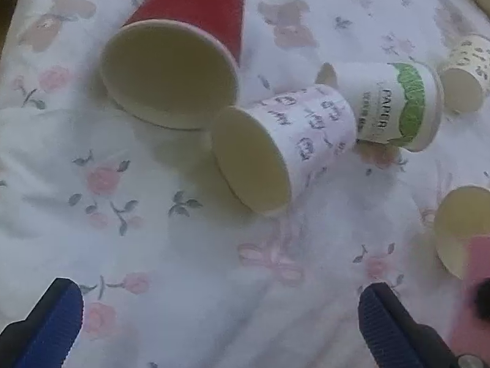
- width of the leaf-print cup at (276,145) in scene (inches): 2.2
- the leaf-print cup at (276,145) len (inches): 3.5
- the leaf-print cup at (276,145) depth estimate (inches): 7.4
